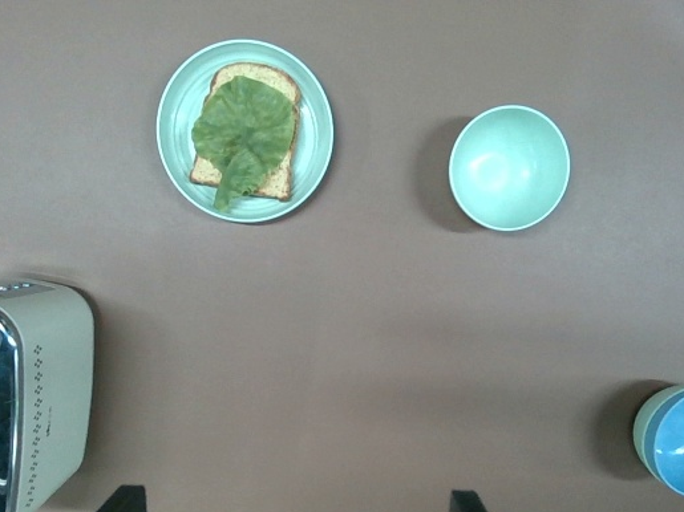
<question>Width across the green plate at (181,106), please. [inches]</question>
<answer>7.8</answer>
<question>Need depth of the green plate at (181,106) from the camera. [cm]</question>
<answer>58.4</answer>
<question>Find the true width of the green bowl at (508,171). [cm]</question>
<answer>13.4</answer>
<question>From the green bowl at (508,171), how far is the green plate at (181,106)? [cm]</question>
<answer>38.7</answer>
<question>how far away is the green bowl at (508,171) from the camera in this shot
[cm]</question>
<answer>60.8</answer>
